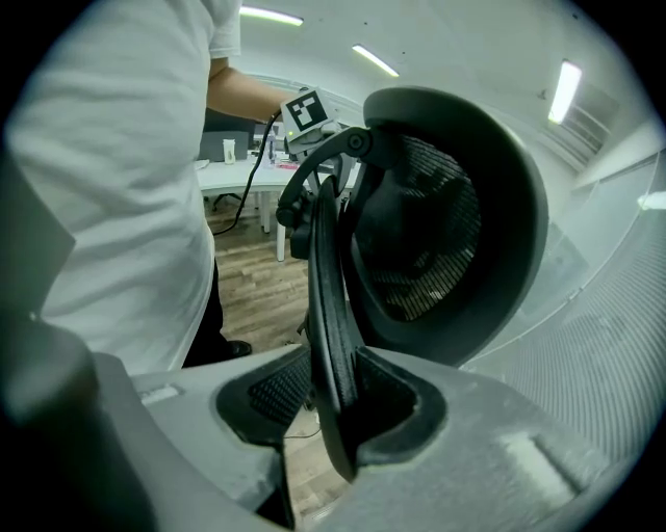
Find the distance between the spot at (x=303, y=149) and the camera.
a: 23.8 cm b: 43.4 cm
a

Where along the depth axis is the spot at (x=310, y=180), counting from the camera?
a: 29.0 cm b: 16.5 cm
a

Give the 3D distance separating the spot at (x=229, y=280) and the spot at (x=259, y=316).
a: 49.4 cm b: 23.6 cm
a

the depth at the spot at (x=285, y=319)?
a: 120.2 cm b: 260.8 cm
a

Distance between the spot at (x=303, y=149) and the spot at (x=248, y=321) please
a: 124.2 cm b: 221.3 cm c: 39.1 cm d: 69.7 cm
a

